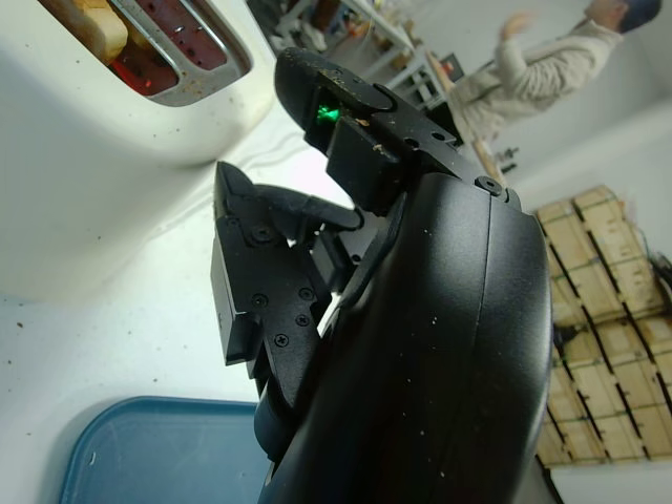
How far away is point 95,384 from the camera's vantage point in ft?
0.616

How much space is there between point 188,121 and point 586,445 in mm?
3552

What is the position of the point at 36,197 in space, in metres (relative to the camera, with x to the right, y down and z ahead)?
(-0.101, -0.017, 0.109)

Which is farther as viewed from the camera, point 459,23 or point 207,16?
point 459,23

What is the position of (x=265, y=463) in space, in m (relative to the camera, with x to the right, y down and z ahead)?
(-0.046, 0.168, 0.243)

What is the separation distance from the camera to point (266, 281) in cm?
8.3

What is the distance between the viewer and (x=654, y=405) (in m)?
2.197

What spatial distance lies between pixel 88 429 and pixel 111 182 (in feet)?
0.493

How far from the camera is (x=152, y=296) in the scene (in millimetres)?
233

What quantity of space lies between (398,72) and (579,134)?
65.30 inches

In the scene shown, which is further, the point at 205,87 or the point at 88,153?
the point at 205,87

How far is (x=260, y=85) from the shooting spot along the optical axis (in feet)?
0.509

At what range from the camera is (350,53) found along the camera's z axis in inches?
99.95

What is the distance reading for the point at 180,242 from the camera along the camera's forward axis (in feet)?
0.879

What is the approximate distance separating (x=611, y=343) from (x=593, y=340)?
11.2 cm

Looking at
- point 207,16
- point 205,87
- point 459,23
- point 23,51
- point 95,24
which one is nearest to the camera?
point 23,51

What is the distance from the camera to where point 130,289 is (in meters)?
0.224

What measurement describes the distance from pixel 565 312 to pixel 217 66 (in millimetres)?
3132

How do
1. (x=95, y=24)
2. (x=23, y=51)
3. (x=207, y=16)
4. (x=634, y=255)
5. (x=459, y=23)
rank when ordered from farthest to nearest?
(x=459, y=23), (x=634, y=255), (x=207, y=16), (x=95, y=24), (x=23, y=51)

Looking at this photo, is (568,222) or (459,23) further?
(459,23)

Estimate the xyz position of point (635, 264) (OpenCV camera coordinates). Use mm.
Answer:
(2300, 129, 2282)

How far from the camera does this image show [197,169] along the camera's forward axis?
0.395 ft

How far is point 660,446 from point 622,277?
1273mm
